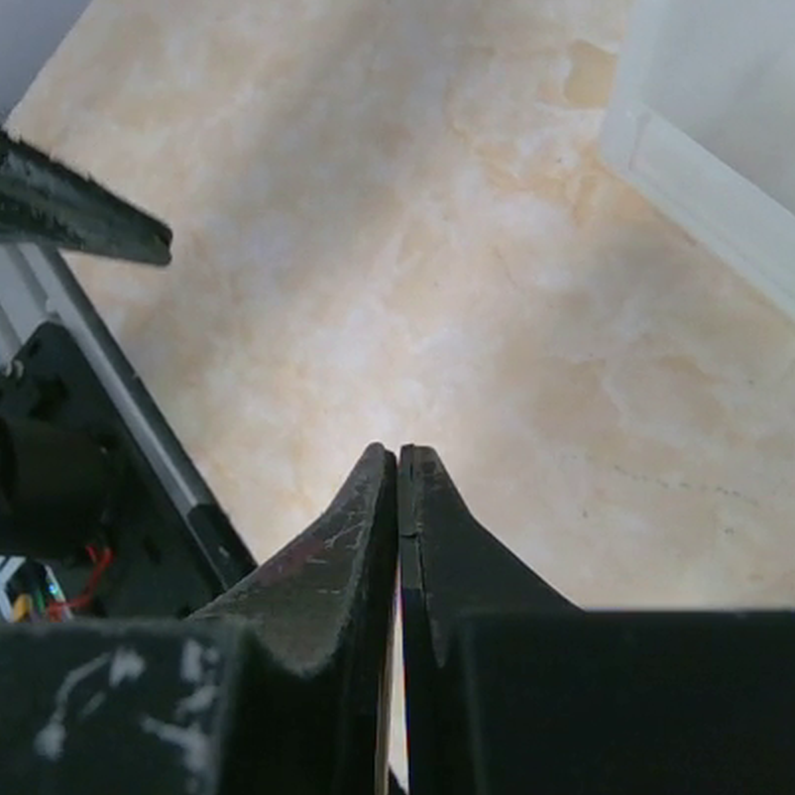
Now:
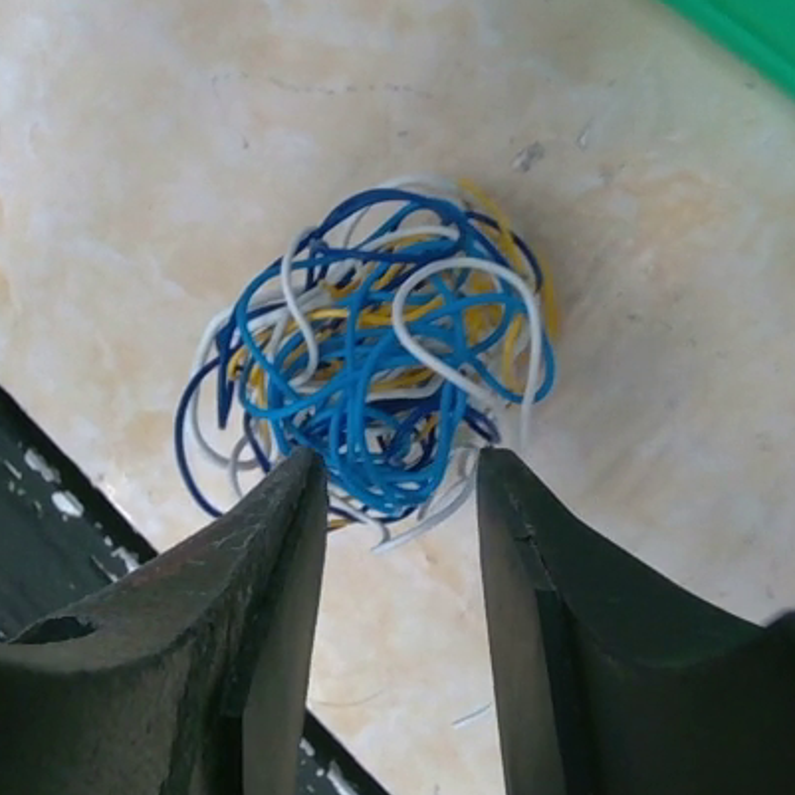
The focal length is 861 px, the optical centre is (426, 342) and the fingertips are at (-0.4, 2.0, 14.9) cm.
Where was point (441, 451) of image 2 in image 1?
out of view
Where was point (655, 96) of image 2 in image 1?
out of view
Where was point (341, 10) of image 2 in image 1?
[681, 421]
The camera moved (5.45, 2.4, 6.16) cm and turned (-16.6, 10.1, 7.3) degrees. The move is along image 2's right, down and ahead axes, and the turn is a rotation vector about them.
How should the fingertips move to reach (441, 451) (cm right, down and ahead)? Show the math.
Same point in image 1: out of view, so can't triangulate
Depth ~ 17.1 cm
Right of the camera = (x - centre x) * depth / focal length = (441 - 426) * 17.1 / 861 = 0.3 cm
Down from the camera = (y - centre y) * depth / focal length = (451 - 342) * 17.1 / 861 = 2.2 cm
From the fingertips = (right, down, depth) - fingertips = (0.3, 2.2, 17.1) - (-0.4, 2.0, 14.9) = (0.7, 0.2, 2.2) cm
Between the fingers? maybe
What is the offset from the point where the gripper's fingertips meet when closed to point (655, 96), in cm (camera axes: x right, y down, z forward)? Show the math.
Same point in image 1: out of view, so can't triangulate
Depth ~ 20.8 cm
Right of the camera = (x - centre x) * depth / focal length = (655 - 426) * 20.8 / 861 = 5.5 cm
Down from the camera = (y - centre y) * depth / focal length = (96 - 342) * 20.8 / 861 = -5.9 cm
From the fingertips = (right, down, depth) - fingertips = (5.5, -5.9, 20.8) - (-0.4, 2.0, 14.9) = (5.9, -7.9, 5.9) cm
Between the fingers? no
